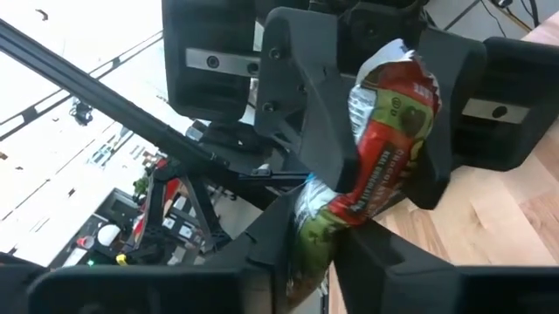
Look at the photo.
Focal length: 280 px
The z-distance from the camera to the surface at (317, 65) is 93 mm.
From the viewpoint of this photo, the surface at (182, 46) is 137 mm away.
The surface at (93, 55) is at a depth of 3275 mm.
